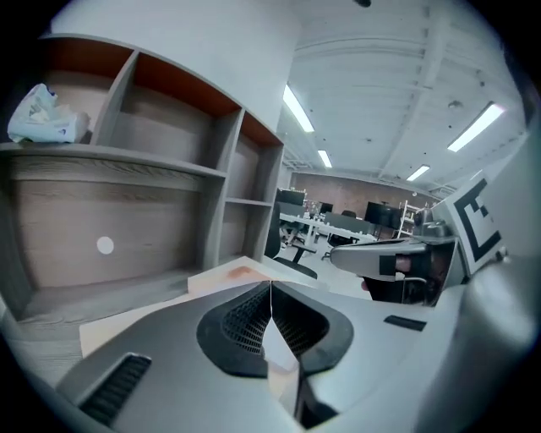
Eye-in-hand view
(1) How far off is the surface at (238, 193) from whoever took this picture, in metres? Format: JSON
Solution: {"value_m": 0.56}
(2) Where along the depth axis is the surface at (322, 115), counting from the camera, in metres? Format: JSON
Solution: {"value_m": 2.02}
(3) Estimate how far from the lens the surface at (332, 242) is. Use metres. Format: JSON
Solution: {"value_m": 2.47}
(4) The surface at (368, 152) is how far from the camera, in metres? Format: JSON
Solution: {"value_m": 2.71}
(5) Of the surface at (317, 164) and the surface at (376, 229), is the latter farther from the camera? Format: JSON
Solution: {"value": false}
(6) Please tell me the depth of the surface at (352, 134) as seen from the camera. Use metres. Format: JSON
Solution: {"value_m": 2.29}
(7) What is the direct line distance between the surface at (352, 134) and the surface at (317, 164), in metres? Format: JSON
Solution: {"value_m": 2.18}
